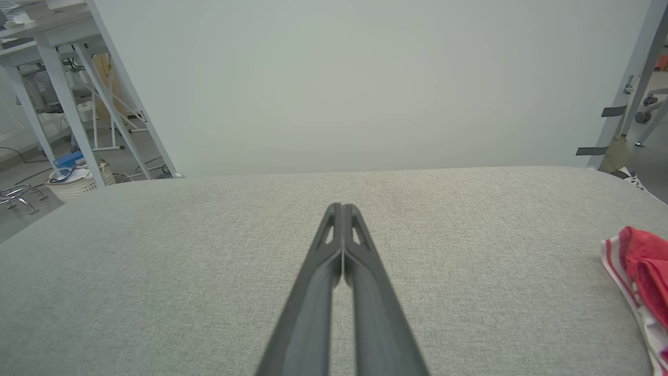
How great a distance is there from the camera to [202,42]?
0.60 meters

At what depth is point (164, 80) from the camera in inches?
26.53

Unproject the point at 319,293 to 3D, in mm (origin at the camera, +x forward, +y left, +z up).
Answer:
(67, 4, -28)

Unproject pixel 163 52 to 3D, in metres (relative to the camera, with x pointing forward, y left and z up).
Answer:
(0.630, 0.428, 0.339)

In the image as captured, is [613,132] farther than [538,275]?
Yes

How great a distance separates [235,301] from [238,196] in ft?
0.69

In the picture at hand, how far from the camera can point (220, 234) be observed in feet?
1.12

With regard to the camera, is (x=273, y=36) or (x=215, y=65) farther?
(x=215, y=65)

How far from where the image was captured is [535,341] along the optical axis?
0.19 meters

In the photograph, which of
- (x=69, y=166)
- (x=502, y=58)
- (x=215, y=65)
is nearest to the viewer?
(x=502, y=58)

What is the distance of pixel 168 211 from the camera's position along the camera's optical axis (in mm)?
412

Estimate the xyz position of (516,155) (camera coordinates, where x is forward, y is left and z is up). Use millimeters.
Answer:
(609, -444, 76)

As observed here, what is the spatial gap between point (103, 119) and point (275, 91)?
2.53 m

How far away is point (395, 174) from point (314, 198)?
0.15 m

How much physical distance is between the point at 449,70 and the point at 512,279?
1.500 ft

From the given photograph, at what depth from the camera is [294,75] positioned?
60.3 cm

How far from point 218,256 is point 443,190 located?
12.44 inches

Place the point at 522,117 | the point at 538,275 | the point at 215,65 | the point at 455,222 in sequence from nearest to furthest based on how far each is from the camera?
1. the point at 538,275
2. the point at 455,222
3. the point at 522,117
4. the point at 215,65

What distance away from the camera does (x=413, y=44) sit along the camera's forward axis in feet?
1.72

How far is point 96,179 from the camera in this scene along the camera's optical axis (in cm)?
113.4

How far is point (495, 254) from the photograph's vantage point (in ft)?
0.85

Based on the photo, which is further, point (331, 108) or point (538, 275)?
point (331, 108)

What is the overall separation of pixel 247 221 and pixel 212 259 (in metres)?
0.07
